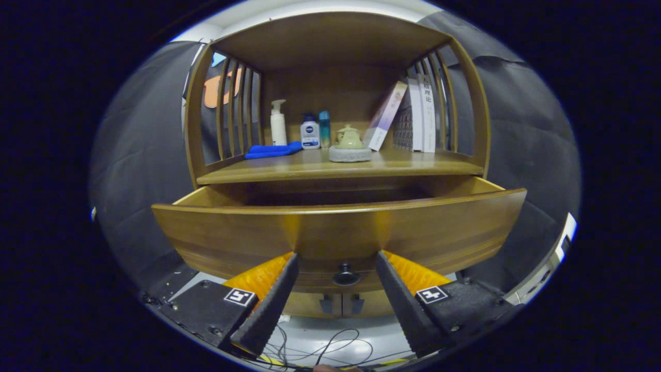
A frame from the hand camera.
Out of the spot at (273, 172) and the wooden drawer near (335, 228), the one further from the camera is the spot at (273, 172).
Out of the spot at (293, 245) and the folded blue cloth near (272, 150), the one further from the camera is the folded blue cloth near (272, 150).
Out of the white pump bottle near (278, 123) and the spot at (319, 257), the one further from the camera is the white pump bottle near (278, 123).
